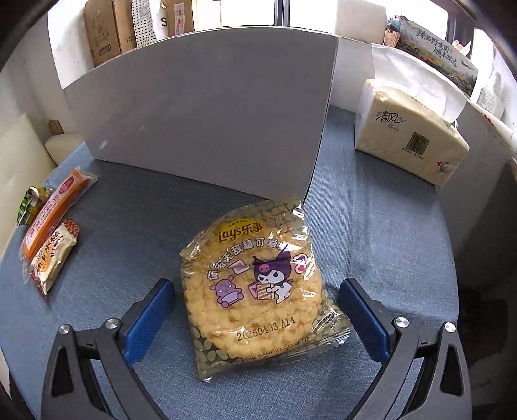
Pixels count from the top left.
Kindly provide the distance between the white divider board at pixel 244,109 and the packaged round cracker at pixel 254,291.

3.8 inches

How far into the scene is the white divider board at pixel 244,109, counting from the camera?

3.8 inches

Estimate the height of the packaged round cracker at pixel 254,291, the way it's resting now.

0.8 inches

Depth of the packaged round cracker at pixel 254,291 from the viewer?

3.8 inches

